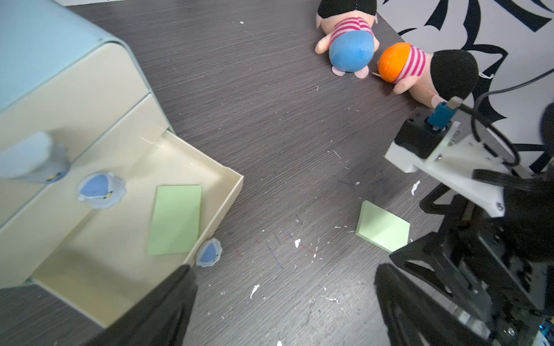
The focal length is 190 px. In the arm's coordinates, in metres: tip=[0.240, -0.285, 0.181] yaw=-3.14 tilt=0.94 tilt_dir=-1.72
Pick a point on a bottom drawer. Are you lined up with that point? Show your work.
Bottom drawer: pixel (101, 272)
Going straight down, the gripper lands at: (254, 271)
Gap right in the image ~ -0.167 m
Gap up in the image ~ -0.001 m
Image right, in the arm's axes = (cos(yaw), sin(yaw)) = (cos(-3.14), sin(-3.14)) = (-1.000, -0.002)
Image up, in the arm's axes = (-sin(yaw), cos(yaw)) = (0.002, -1.000)
Move = gap right * image right + gap up * image up = -0.167 * (-1.000, -0.002) + (-0.001) * (0.002, -1.000) = (0.167, 0.001) m
Goal = tip + move = (0.240, -0.285) + (0.167, 0.001) = (0.407, -0.284) m
Distance to move = sqrt(0.167**2 + 0.001**2) = 0.167 m
Lined up (within 0.02 m)? 0.167 >= 0.02, so no
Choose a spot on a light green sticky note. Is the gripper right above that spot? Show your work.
Light green sticky note: pixel (381, 227)
Going straight down, the gripper lands at: (254, 271)
Gap right in the image ~ 0.190 m
Gap up in the image ~ 0.055 m
Image right, in the arm's axes = (cos(yaw), sin(yaw)) = (cos(-3.14), sin(-3.14)) = (-1.000, -0.002)
Image up, in the arm's axes = (-sin(yaw), cos(yaw)) = (0.002, -1.000)
Move = gap right * image right + gap up * image up = 0.190 * (-1.000, -0.002) + 0.055 * (0.002, -1.000) = (-0.190, -0.055) m
Goal = tip + move = (0.240, -0.285) + (-0.190, -0.055) = (0.050, -0.340) m
Distance to move = sqrt((-0.190)**2 + (-0.055)**2) = 0.198 m
Lined up (within 0.02 m)? 0.198 >= 0.02, so no
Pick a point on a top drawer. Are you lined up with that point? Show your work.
Top drawer: pixel (74, 107)
Going straight down, the gripper lands at: (254, 271)
Gap right in the image ~ -0.137 m
Gap up in the image ~ 0.093 m
Image right, in the arm's axes = (cos(yaw), sin(yaw)) = (cos(-3.14), sin(-3.14)) = (-1.000, -0.002)
Image up, in the arm's axes = (-sin(yaw), cos(yaw)) = (0.002, -1.000)
Move = gap right * image right + gap up * image up = -0.137 * (-1.000, -0.002) + 0.093 * (0.002, -1.000) = (0.137, -0.093) m
Goal = tip + move = (0.240, -0.285) + (0.137, -0.093) = (0.377, -0.378) m
Distance to move = sqrt(0.137**2 + (-0.093)**2) = 0.166 m
Lined up (within 0.02 m)? 0.166 >= 0.02, so no
